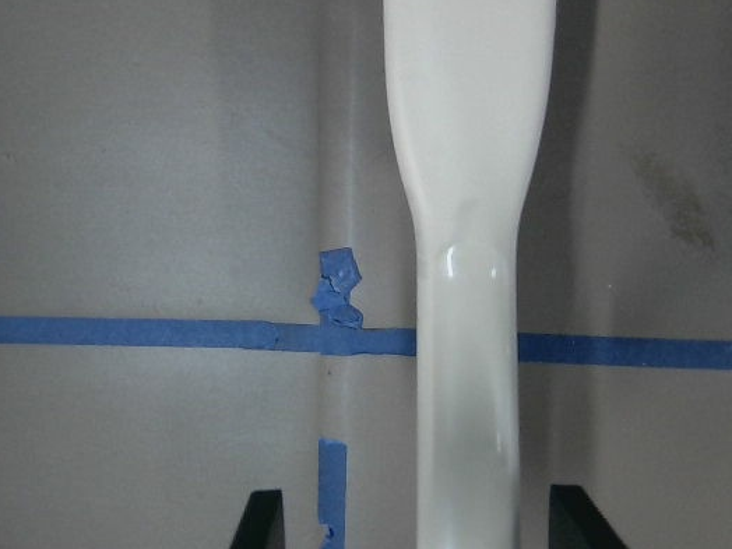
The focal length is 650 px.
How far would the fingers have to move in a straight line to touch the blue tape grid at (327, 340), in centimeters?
Looks like 7.3 centimeters.

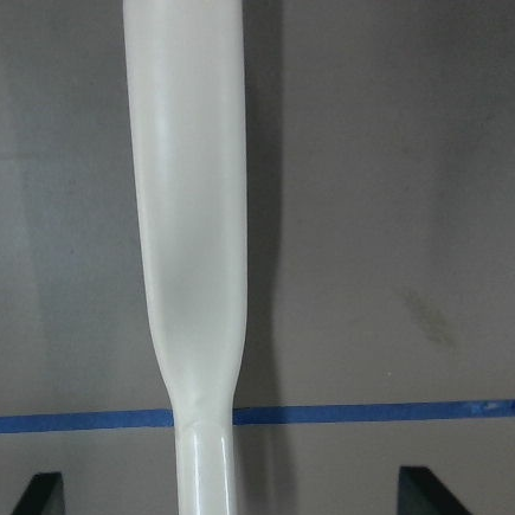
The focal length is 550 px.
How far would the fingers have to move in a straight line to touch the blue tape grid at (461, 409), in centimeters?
Looks like 18.4 centimeters.

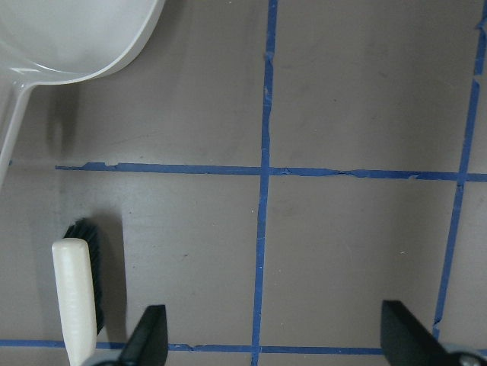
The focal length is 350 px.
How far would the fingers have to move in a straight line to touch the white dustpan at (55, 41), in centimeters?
Looks like 38.7 centimeters.

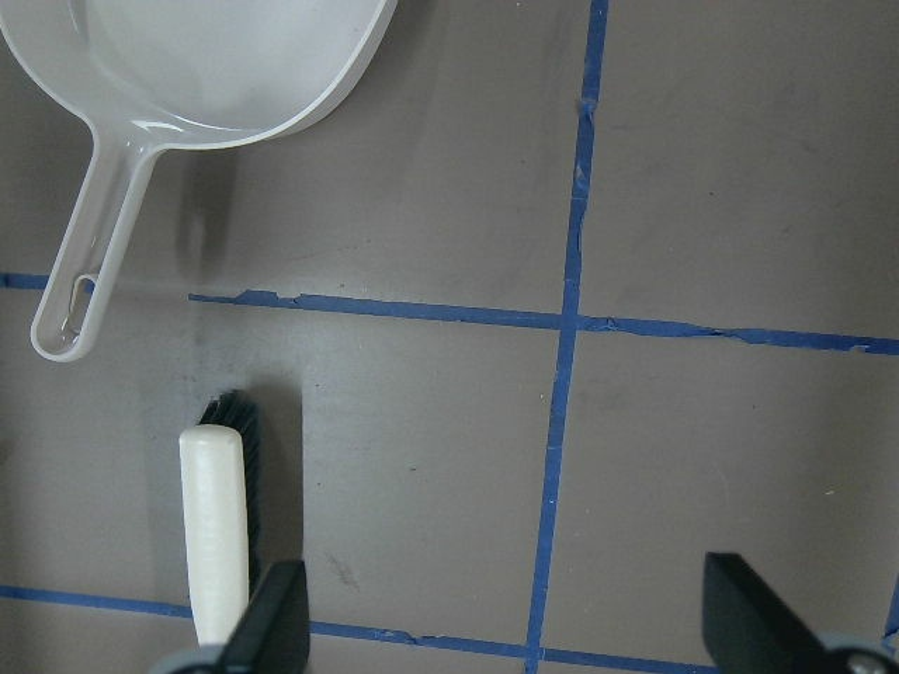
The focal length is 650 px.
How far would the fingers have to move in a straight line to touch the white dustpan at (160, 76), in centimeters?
Looks like 38.3 centimeters.

